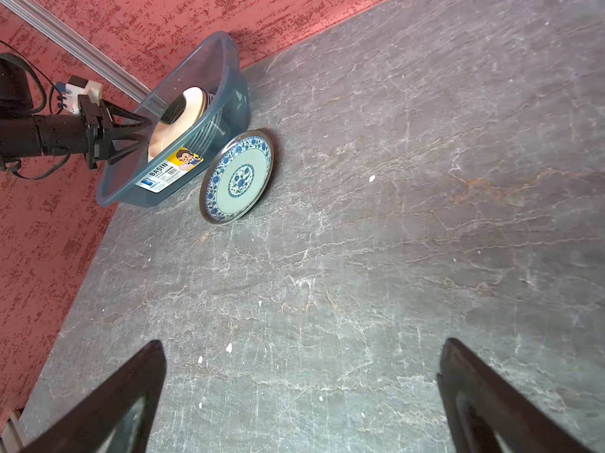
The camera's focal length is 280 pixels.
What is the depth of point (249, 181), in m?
0.42
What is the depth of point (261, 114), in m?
0.49
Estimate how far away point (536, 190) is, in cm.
21.6
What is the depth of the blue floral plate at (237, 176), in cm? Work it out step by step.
Physical size ≈ 15.0 cm
Edges: (208, 221), (265, 135)
Apparent size = √((265 − 208)² + (221 − 135)²) = 103 px
Depth = focal length × physical size / apparent size = 280 × 15.0 / 103 = 40.8 cm
